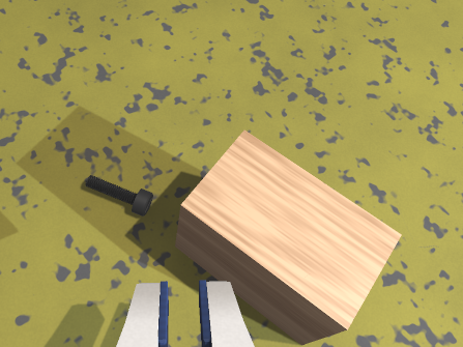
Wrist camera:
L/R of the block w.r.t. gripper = right
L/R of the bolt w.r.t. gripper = left
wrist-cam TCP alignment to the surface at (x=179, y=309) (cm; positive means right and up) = -0.1, -3.6
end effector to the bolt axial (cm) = 5.9
